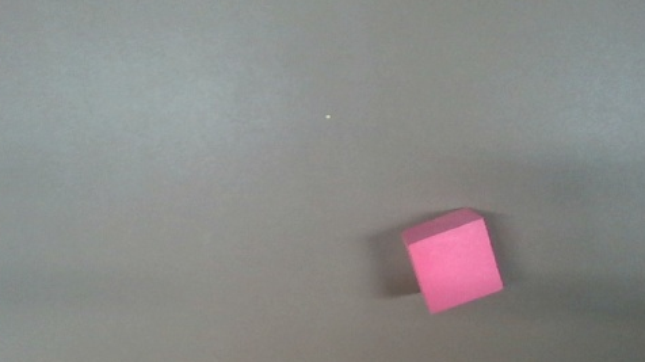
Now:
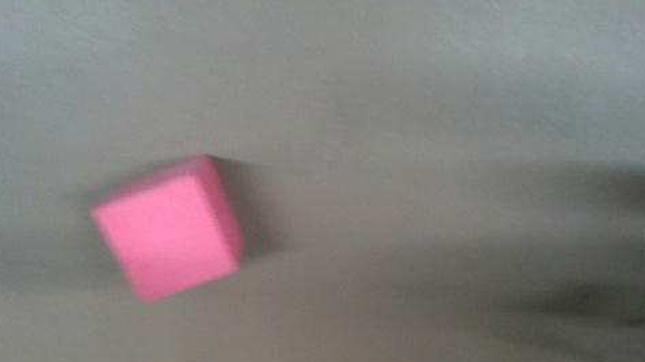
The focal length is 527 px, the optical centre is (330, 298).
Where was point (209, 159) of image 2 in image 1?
[471, 210]
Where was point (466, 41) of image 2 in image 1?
out of view
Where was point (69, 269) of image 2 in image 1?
[352, 292]
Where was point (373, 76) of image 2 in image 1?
[598, 148]
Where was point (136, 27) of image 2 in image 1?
[429, 120]
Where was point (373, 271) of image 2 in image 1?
[586, 297]
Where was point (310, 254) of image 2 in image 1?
[538, 283]
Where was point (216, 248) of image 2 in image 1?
[491, 272]
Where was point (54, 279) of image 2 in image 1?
[340, 301]
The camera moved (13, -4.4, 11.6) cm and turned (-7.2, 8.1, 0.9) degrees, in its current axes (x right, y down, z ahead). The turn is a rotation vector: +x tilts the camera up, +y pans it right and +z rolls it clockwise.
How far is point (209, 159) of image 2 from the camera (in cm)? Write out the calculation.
Same point in image 1: (471, 210)
Lens distortion: small
Without the rotation = (471, 210) rotated by (7.2, -8.1, -0.9) degrees = (395, 142)
Shift in x = 395 - 209 = 186 px
Pixels from centre = 395 - 330 = 65 px
Depth = (focal length * move right - pixels from centre * move ahead) / shift = (527 * 13 - 65 * 11.6) / 186 = (6851 - 754) / 186 = 6097 / 186 = 32.8 cm
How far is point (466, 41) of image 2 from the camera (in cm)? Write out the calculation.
Same point in image 1: out of view, so can't triangulate
Depth by eye ~ 31.3 cm
